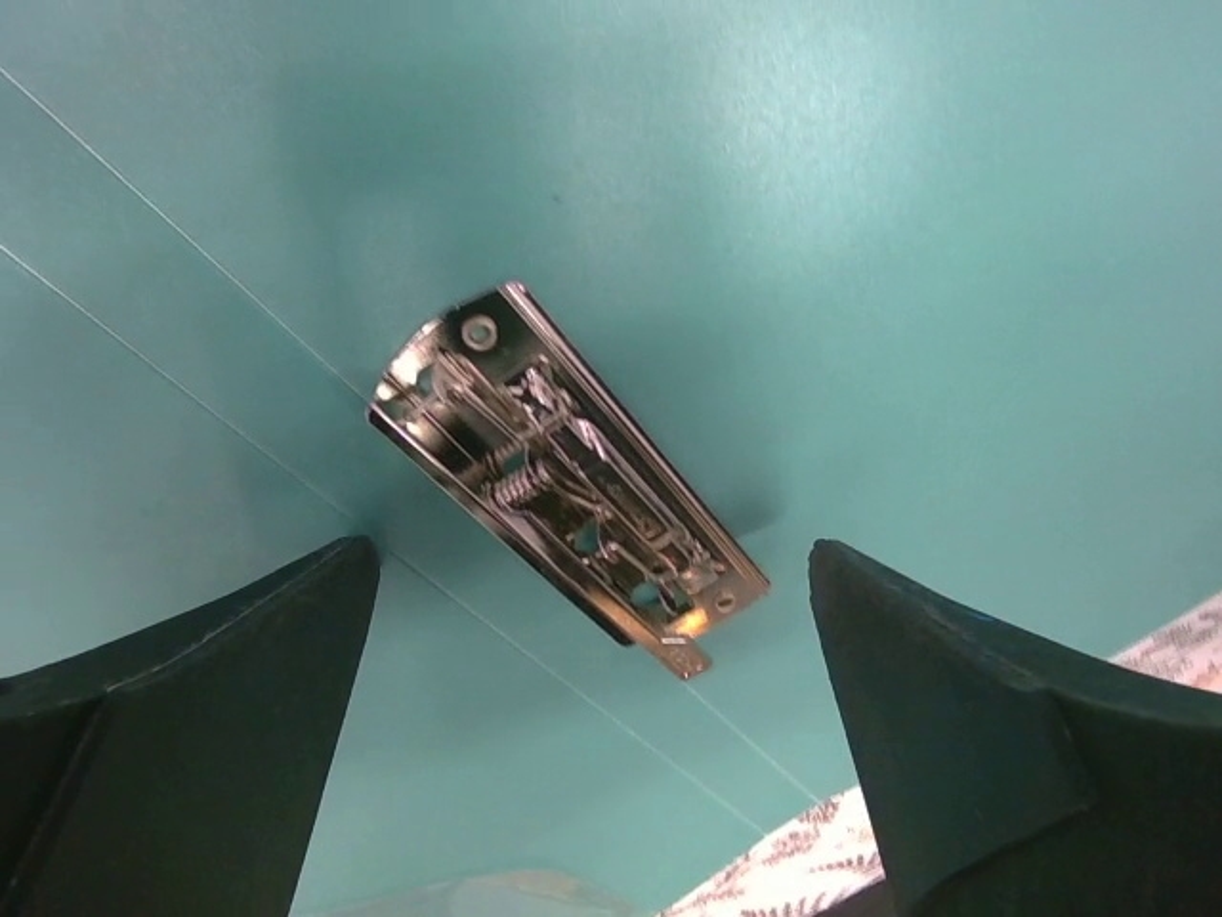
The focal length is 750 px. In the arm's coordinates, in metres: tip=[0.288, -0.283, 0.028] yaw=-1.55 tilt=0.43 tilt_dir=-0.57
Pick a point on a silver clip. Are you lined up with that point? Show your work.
Silver clip: pixel (489, 400)
Going straight down, the gripper lands at: (578, 529)
Gap right in the picture ≈ -0.016 m
Gap up in the picture ≈ 0.030 m
Picture right, in the arm's axes = (cos(yaw), sin(yaw)) = (cos(-1.55), sin(-1.55)) = (0.021, -1.000)
Picture up, in the arm's axes = (-sin(yaw), cos(yaw)) = (1.000, 0.021)
Move = gap right × picture right + gap up × picture up = -0.016 × (0.021, -1.000) + 0.030 × (1.000, 0.021) = (0.030, 0.017) m
New position = tip + move = (0.288, -0.283) + (0.030, 0.017) = (0.318, -0.266) m
Length of the move = √(0.030² + 0.017²) = 0.034 m
Lined up (within 0.02 m)? 0.034 ≥ 0.02, so no
